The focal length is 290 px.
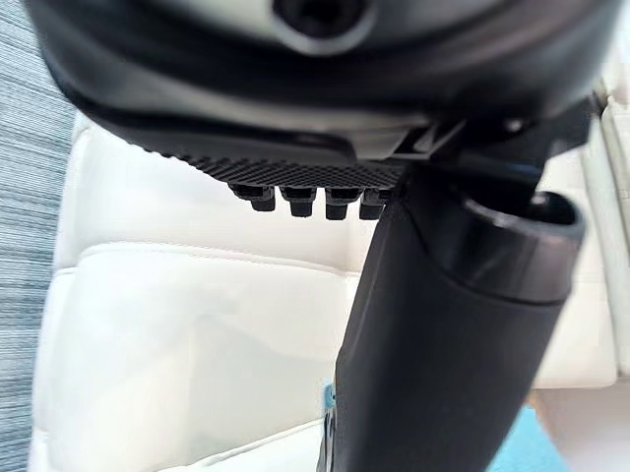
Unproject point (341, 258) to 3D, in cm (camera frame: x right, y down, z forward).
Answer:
(1.9, 1.0, 41.1)

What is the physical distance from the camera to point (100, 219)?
0.285 metres

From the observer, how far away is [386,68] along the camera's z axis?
41mm

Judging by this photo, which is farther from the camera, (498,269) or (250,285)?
(250,285)

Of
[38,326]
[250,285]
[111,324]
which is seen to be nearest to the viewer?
[111,324]

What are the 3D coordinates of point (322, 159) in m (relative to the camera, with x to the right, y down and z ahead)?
(-0.001, -0.018, 0.058)

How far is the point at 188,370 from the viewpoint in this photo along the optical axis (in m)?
0.256

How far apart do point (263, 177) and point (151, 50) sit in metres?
0.039

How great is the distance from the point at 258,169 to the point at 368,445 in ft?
0.222

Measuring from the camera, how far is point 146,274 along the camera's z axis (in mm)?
256

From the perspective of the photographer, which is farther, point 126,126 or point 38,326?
point 38,326

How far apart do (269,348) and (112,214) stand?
19.9cm

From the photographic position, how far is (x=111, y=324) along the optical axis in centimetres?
24.4

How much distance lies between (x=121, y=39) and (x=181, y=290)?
0.253 metres

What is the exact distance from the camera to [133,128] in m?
0.054

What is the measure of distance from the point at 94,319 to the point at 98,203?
0.388ft

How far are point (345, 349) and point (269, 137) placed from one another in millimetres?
52

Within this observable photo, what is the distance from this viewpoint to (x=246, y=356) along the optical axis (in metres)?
0.291

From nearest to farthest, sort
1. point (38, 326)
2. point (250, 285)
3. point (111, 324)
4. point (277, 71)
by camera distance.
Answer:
point (277, 71)
point (111, 324)
point (250, 285)
point (38, 326)

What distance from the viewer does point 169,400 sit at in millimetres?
245

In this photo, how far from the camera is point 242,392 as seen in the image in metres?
0.283

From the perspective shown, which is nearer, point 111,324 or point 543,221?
point 543,221

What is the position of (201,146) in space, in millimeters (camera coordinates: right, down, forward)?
(-25, -21, 57)
